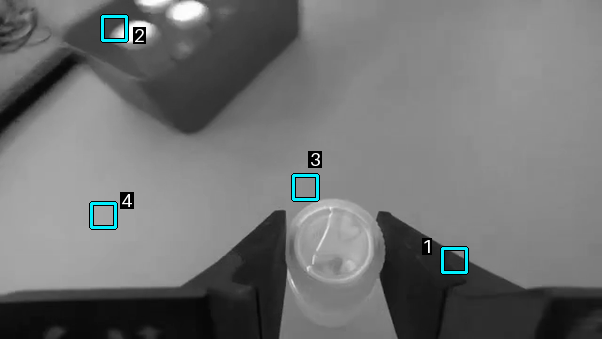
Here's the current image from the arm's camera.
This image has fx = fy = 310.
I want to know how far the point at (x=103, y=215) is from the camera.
About 23.4 cm.
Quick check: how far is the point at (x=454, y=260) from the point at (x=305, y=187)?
About 15.0 cm.
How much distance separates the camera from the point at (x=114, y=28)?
About 27.7 cm.
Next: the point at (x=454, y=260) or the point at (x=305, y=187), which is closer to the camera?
The point at (x=454, y=260).
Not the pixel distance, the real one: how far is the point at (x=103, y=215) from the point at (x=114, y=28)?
About 17.1 cm.
